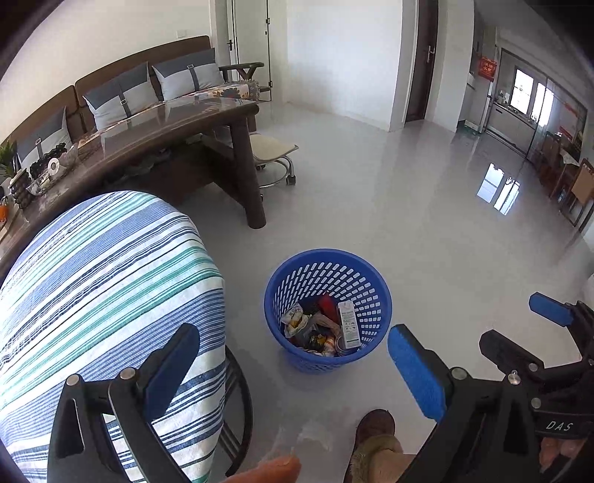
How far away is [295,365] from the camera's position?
552mm

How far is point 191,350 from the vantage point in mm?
85

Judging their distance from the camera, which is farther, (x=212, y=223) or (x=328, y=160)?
(x=328, y=160)

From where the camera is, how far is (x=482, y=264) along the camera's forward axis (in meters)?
0.763

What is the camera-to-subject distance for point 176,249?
0.202 m

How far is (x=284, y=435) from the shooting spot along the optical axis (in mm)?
432

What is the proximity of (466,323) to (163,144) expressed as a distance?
42.19 inches

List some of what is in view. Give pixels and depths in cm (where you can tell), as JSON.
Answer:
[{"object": "blue perforated trash basket", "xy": [328, 308], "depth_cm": 58.5}, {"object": "wheeled stool", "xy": [273, 156], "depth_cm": 83.6}, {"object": "blue-green striped cloth", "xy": [96, 297]}, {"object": "white carton", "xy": [348, 324], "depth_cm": 52.3}, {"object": "dark wooden coffee table", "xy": [167, 126], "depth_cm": 43.8}]

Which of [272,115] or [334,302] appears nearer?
[334,302]

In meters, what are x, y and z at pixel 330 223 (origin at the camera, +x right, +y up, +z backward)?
(0.151, 0.135, -0.902)

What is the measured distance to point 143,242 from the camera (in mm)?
211

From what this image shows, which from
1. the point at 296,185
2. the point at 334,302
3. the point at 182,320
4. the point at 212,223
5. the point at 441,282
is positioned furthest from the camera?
the point at 296,185

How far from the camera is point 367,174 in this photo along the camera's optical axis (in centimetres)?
117.4

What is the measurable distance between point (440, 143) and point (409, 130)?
348 mm

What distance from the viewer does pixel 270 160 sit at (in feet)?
2.743

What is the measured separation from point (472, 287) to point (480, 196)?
89.6cm

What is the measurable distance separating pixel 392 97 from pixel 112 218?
2.165 m

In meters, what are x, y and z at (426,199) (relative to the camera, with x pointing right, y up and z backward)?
(0.711, 0.304, -1.043)
